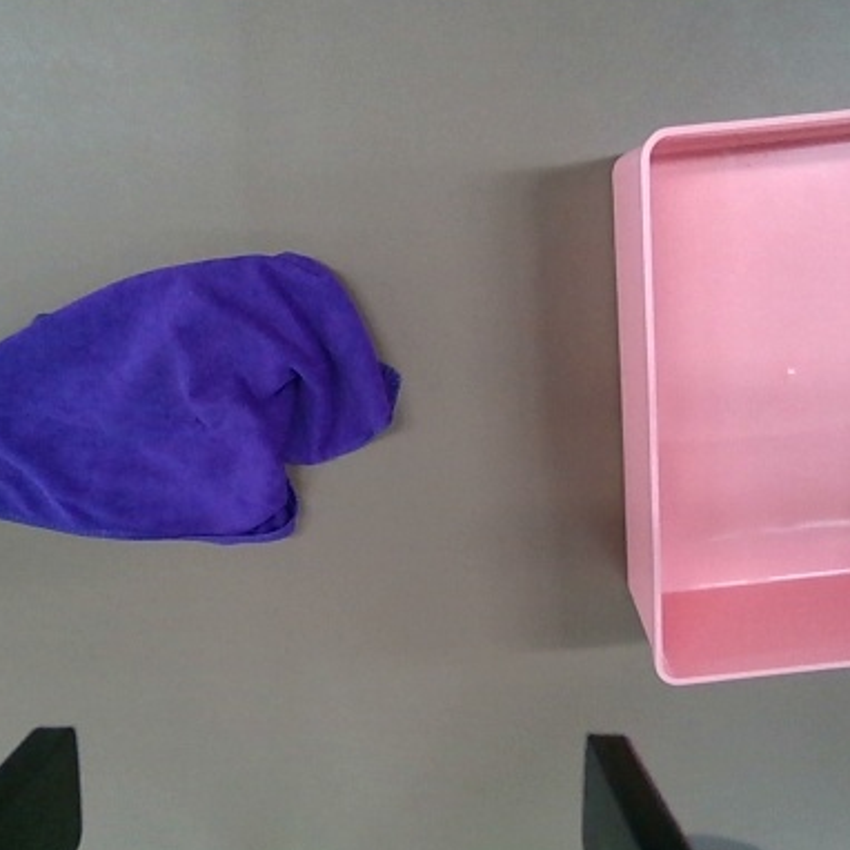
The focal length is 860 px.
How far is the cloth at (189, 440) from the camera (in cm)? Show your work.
True size ≈ 18.6 cm
Opposite edges: (181, 266), (194, 537)
Size in the image = √((194 − 181)² + (537 − 266)²) = 271 px
Depth = focal length × true size / size in the image = 860 × 18.6 / 271 = 59.0 cm
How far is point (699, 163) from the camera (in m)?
0.534
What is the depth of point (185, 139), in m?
0.530
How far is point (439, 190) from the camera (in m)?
0.539
